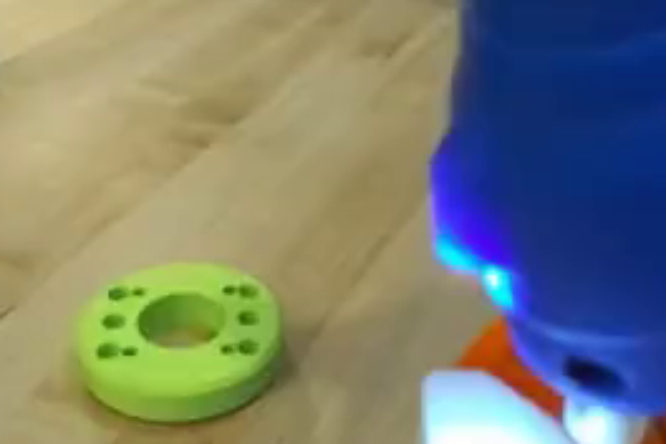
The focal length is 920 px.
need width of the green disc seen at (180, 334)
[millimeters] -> Around 85 millimetres.
